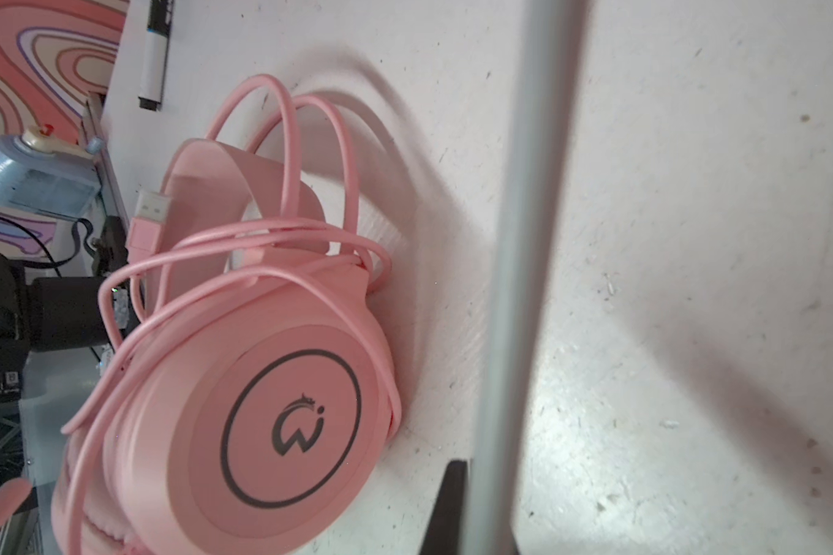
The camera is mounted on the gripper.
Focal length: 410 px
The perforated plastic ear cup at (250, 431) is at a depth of 14 centimeters.
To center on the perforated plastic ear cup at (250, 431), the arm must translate left.
